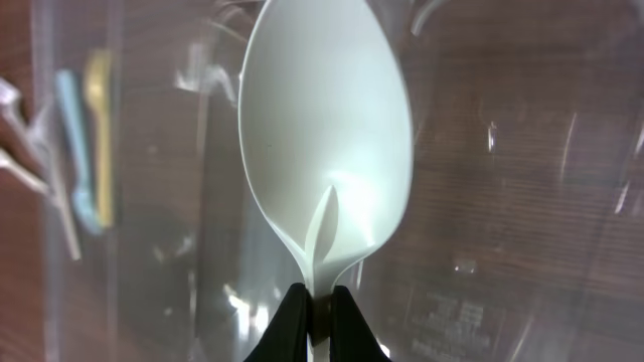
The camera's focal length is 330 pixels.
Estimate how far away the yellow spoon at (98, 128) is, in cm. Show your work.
Physical size ≈ 15.6 cm
Edges: (97, 50), (100, 221)
Size in the image = √((100 − 97)² + (221 − 50)²) = 171 px
Distance = focal length × physical size / size in the image = 330 × 15.6 / 171 = 30.1 cm
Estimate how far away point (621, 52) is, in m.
0.143
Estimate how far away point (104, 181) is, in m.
0.300
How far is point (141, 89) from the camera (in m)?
0.269
